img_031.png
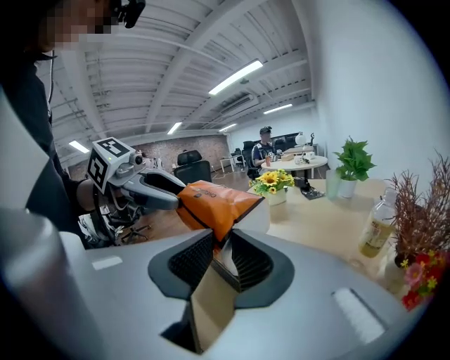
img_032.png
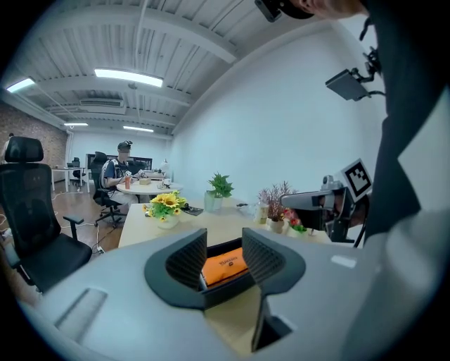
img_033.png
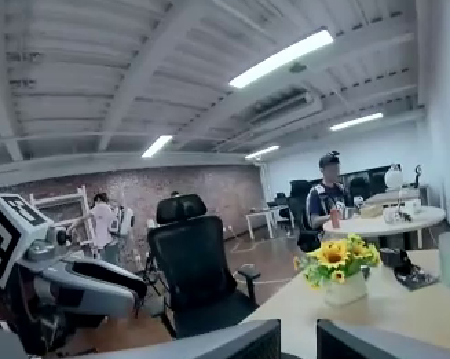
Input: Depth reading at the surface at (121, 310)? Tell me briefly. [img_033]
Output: Approximately 19 cm.
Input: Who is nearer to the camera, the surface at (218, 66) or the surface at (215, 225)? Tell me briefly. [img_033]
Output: The surface at (215, 225) is nearer.
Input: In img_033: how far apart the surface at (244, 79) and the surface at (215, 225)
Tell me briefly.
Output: It comes to 170 cm.
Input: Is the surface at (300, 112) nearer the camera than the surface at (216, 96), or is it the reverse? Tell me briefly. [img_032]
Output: Looks like the surface at (300, 112).
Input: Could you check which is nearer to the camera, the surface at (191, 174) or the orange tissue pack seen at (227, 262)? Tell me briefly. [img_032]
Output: The orange tissue pack seen at (227, 262) is the nearer one.
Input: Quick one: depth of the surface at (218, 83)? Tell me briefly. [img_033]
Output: Its depth is about 350 cm.
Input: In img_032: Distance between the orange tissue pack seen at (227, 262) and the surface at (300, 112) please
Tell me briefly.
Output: They're about 108 cm apart.
